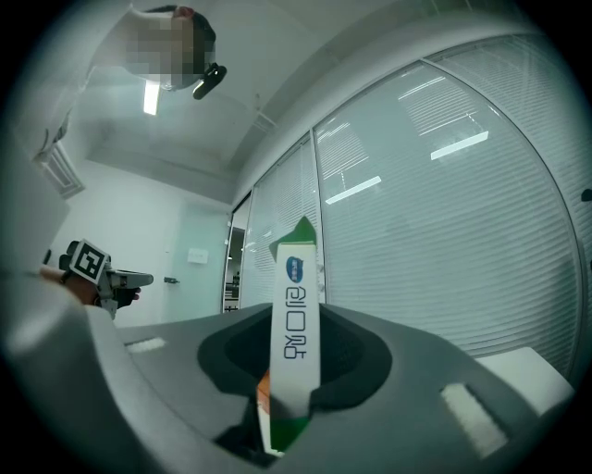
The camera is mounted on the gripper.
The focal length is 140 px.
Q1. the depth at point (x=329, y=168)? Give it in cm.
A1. 78.8 centimetres

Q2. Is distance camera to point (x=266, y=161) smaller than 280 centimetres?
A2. yep

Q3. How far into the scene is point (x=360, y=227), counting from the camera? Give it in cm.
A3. 58.4 centimetres

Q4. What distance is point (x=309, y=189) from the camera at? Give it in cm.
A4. 90.6 centimetres

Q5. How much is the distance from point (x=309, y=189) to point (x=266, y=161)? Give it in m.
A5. 0.951 metres

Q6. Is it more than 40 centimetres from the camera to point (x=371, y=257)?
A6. yep

